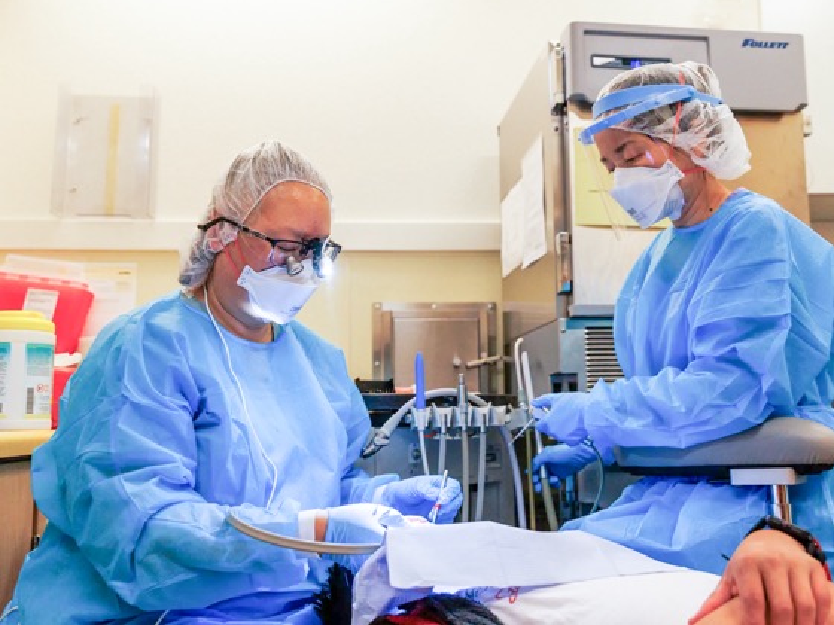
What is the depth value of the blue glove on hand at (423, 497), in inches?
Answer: 61.4 inches
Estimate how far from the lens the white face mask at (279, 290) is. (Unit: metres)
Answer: 1.621 metres
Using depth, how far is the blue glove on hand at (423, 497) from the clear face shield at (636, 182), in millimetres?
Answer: 601 millimetres
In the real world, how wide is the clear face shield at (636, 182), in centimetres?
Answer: 24.0 centimetres
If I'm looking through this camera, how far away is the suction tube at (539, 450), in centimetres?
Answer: 191.5 centimetres
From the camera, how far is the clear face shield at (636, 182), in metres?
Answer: 1.758 metres
